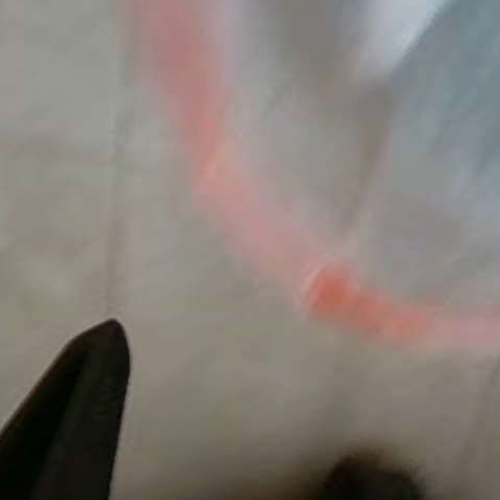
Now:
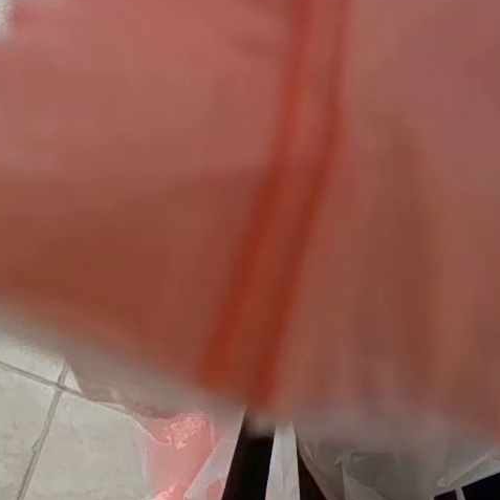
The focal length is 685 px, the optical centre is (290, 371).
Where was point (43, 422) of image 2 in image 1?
[116, 201]
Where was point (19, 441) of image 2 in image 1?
[101, 224]
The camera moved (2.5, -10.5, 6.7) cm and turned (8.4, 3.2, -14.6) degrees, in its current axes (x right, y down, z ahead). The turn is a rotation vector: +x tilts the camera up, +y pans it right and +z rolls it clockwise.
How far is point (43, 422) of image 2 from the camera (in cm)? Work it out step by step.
In image 1: (116, 201)
Lens distortion: small
Corrected for the turn = (116, 201) rotated by (-8.4, -3.2, 14.6) degrees = (116, 260)
Shift in y = 260 − 422 = -162 px
Pixels from centre = 260 − 371 = -111 px
Depth = (focal length × move down − pixels from centre × move ahead) ÷ shift = (685 × (-10.5) − (-111) × 6.7) ÷ (-162) = (-7192.5 − (-743.7)) ÷ (-162) = -6448.8 ÷ (-162) = 39.8 cm
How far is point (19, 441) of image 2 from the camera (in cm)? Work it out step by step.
In image 1: (101, 224)
Lens distortion: small
Corrected for the turn = (101, 224) rotated by (-8.4, -3.2, 14.6) degrees = (95, 277)
Shift in y = 277 − 441 = -164 px
Pixels from centre = 277 − 371 = -94 px
Depth = (focal length × move down − pixels from centre × move ahead) ÷ shift = (685 × (-10.5) − (-94) × 6.7) ÷ (-164) = (-7192.5 − (-629.8)) ÷ (-164) = -6562.7 ÷ (-164) = 40.0 cm
